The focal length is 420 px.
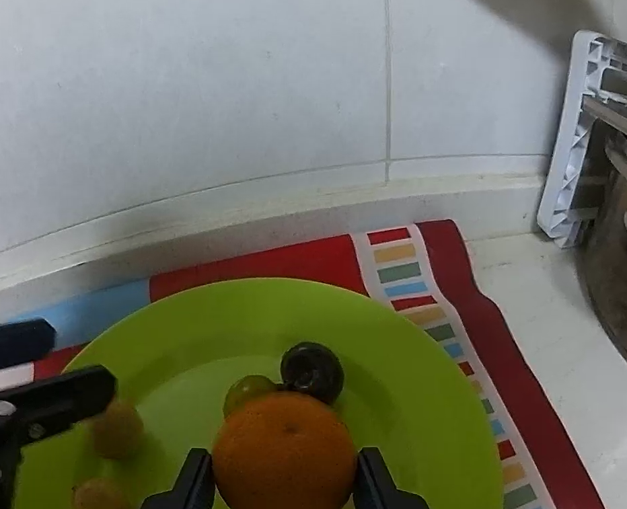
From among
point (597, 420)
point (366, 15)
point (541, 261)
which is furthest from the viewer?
point (541, 261)

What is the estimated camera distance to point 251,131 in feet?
0.758

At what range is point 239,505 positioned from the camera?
0.094 m

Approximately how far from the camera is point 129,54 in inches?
7.30

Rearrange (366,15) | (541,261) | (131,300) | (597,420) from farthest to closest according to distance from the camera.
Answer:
(541,261) > (131,300) > (366,15) > (597,420)

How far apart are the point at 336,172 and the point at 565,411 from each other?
0.633 ft

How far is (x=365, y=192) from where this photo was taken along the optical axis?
0.262 meters

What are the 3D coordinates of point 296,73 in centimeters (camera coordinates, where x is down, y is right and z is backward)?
(-10.2, -0.8, -21.7)

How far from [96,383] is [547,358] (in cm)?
22.8

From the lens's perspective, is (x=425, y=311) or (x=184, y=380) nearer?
(x=184, y=380)

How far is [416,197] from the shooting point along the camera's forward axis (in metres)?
0.264

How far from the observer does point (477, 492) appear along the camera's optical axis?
0.133 metres

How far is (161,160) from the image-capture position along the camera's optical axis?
0.226 m

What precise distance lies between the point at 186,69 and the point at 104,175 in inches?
3.07

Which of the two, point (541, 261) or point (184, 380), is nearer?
point (184, 380)

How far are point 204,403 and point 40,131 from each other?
0.584ft

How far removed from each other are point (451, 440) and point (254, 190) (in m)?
0.177

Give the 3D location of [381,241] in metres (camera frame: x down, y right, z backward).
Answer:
(-0.009, 0.042, -0.257)

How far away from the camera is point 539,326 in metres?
0.227

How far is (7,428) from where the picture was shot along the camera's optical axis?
8.1 centimetres

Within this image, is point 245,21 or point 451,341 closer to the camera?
point 245,21

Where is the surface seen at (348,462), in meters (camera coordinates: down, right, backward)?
(0.055, 0.010, -0.101)

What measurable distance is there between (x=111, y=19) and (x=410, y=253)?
0.717ft
